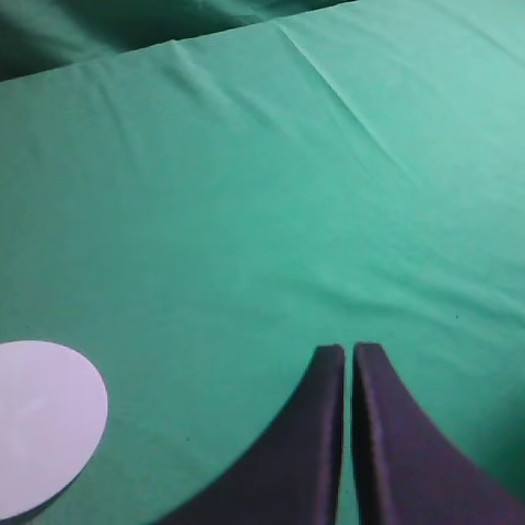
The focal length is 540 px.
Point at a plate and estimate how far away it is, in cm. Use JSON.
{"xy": [41, 422], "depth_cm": 34.7}
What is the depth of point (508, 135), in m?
0.554
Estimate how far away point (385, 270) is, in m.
0.439
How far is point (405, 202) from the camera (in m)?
0.489
